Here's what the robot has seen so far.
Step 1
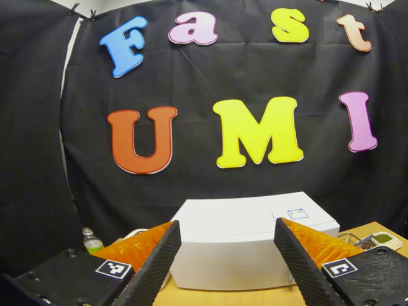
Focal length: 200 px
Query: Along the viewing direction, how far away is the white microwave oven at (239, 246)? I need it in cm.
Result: 35.0
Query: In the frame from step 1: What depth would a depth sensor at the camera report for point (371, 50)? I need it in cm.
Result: 58.2
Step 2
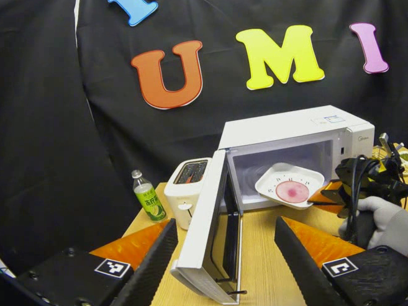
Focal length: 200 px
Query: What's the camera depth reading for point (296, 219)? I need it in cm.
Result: 45.4
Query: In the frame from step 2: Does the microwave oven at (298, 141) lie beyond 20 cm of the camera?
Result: yes
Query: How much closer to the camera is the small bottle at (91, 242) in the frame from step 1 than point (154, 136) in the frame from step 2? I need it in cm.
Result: 36.8
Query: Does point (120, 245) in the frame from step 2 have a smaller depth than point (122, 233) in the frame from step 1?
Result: yes
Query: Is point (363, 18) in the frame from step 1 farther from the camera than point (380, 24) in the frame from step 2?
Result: yes
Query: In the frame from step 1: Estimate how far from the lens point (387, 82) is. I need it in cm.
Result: 57.7
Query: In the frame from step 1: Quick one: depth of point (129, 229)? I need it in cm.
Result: 76.1
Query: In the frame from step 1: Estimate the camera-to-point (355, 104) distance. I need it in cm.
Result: 62.8
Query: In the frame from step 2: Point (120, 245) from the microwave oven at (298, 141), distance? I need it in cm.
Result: 41.9
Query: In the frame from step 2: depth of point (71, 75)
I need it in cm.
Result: 63.4
